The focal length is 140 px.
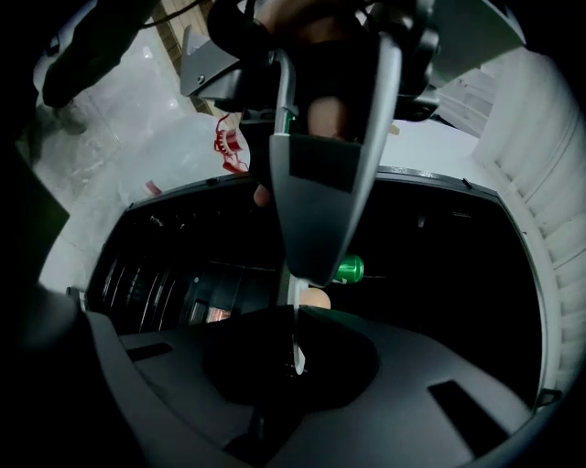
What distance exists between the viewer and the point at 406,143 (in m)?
1.067

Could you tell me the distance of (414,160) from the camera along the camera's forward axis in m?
0.912

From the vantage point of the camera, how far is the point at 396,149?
1.015 m

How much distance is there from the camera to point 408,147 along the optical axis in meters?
1.019

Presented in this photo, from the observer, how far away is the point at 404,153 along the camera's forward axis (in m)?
0.978

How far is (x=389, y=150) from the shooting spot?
1.016m

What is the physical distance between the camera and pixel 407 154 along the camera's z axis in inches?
38.05
